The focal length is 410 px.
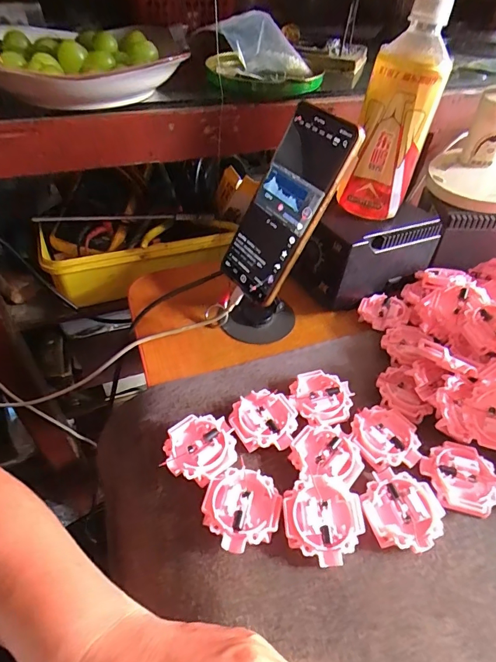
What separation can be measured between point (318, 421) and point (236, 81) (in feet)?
1.196

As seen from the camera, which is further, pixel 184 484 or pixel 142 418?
pixel 142 418

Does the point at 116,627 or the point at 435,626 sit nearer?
the point at 116,627

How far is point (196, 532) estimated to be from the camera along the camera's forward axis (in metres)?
0.278

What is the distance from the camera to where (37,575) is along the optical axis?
0.736ft

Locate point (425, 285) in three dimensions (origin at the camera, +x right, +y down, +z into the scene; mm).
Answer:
(199, -51, 456)

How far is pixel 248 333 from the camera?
1.405 ft

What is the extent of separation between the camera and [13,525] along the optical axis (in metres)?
0.250

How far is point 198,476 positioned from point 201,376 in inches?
4.09

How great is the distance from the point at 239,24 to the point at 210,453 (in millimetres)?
427

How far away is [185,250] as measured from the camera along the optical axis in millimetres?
526

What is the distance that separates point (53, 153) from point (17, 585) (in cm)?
33.7

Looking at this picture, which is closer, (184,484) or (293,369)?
(184,484)

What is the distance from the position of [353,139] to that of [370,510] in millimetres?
273

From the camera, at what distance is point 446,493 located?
0.974 feet

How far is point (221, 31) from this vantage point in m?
0.445

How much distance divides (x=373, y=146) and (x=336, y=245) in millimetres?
98

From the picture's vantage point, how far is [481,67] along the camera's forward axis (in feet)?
1.869

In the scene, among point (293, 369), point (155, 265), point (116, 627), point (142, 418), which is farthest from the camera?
point (155, 265)

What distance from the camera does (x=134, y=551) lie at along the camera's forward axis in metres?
0.291

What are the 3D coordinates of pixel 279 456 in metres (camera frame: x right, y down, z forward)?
(0.024, 0.099, 0.319)

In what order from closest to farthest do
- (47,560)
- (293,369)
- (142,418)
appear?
(47,560) < (142,418) < (293,369)

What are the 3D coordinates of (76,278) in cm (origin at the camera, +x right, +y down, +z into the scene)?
(-21.0, -6.4, 49.7)
